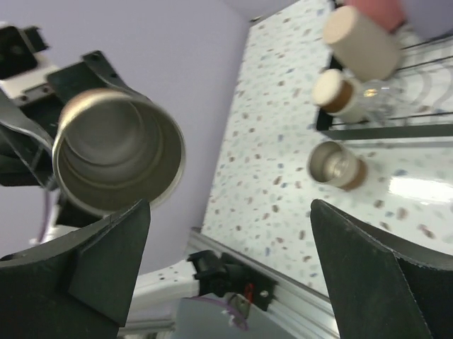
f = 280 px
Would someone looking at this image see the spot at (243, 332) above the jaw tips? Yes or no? No.
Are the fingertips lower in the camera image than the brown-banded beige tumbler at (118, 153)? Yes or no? Yes.
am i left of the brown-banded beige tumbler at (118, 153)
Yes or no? no
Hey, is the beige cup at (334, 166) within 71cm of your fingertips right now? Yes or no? yes
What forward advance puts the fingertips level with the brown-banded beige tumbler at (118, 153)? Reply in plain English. Moving straight along its axis, the tool tip reaches the level of the brown-banded beige tumbler at (118, 153) after 63mm.
